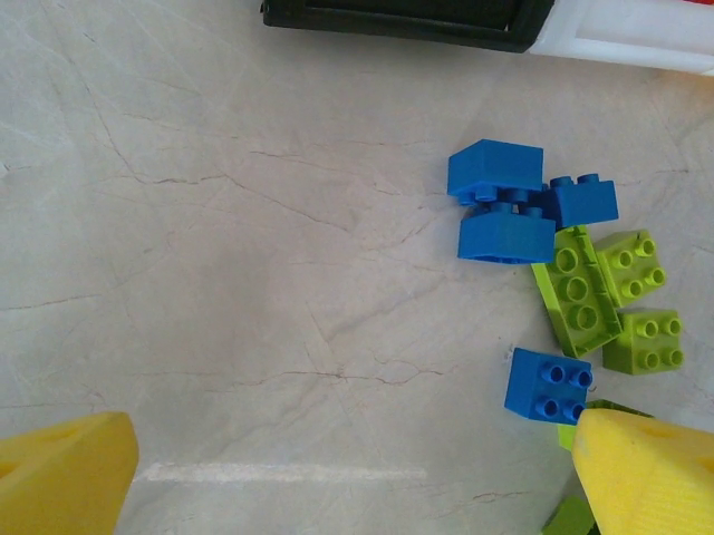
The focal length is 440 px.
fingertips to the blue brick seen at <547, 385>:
0.147 m.
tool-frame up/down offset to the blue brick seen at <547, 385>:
0.067 m down.
